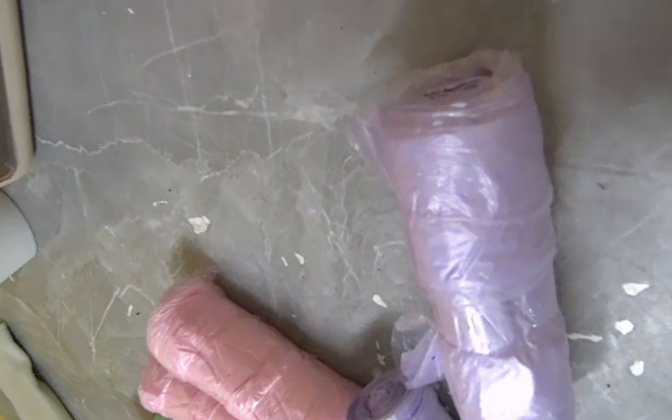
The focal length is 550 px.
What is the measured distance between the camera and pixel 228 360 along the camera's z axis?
0.768 ft

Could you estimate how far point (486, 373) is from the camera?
0.139 meters

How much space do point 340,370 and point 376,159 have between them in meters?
0.102

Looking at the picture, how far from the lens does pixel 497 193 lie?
12.0 centimetres

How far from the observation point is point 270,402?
0.734ft

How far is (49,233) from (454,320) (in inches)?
12.23

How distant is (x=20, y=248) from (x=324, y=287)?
0.255m

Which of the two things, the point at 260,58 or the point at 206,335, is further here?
the point at 206,335

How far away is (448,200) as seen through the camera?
0.402ft

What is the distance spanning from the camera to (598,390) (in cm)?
16.3

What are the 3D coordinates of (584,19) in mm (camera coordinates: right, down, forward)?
(57, -40, 122)

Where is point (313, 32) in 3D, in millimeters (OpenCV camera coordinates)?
(-6, -50, 168)

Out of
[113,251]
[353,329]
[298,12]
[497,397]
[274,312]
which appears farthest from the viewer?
[113,251]

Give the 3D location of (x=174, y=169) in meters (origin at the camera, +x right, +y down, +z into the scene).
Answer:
(-0.069, -0.017, 0.246)

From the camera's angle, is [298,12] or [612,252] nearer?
[612,252]

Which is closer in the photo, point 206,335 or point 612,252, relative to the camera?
point 612,252

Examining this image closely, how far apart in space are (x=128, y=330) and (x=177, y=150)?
16.6cm

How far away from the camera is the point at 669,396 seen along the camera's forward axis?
150 millimetres

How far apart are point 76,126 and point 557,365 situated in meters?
0.245

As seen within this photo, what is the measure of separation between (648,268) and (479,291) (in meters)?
0.048

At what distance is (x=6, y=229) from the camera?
36.4 centimetres

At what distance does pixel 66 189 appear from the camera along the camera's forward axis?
31.9 cm

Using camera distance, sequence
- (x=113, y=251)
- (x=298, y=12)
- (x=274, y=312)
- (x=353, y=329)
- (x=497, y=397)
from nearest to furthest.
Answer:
(x=497, y=397) < (x=298, y=12) < (x=353, y=329) < (x=274, y=312) < (x=113, y=251)
